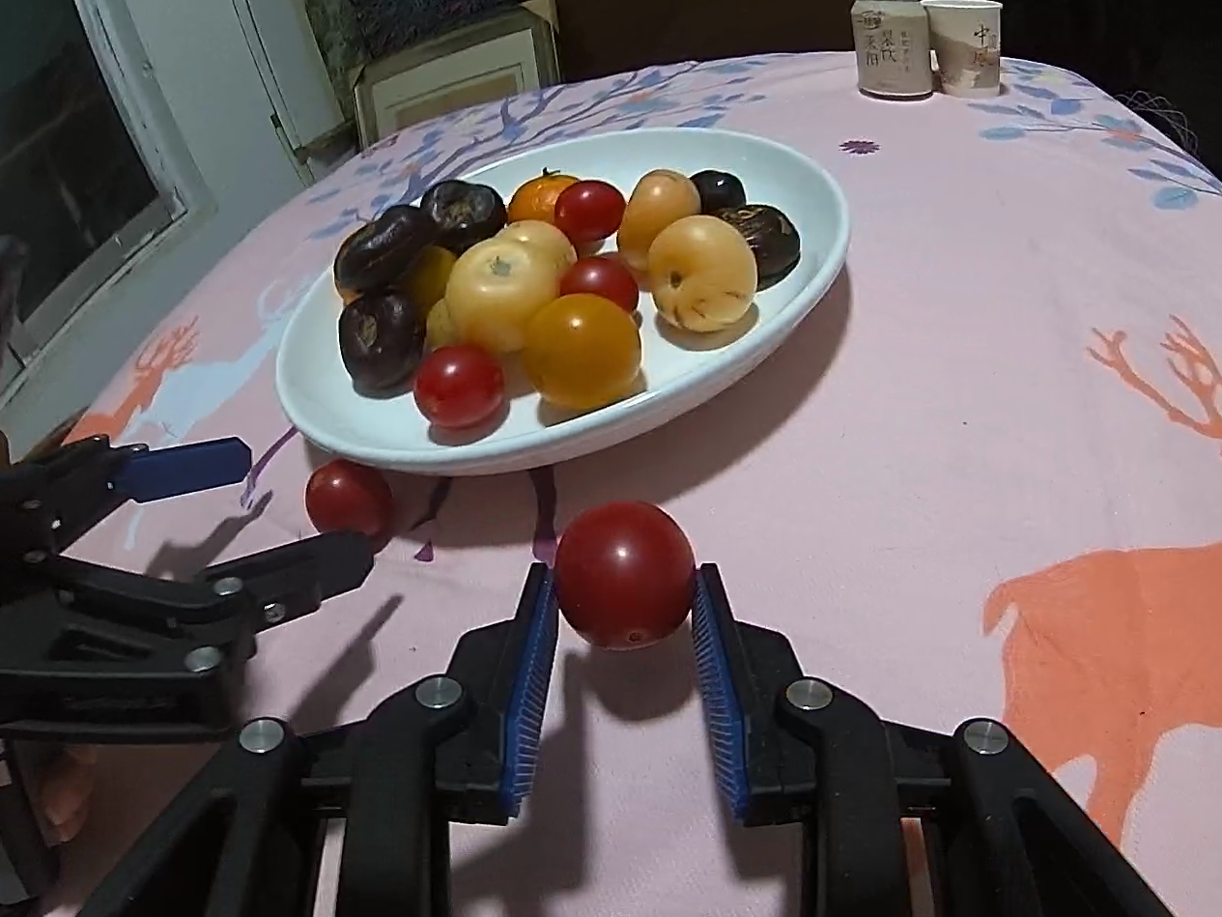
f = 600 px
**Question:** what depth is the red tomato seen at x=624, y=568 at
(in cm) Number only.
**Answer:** 10.9

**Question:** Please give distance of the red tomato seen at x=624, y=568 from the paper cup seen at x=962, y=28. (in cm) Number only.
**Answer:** 49.1

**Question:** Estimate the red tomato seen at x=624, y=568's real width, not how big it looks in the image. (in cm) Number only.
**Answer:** 2.7

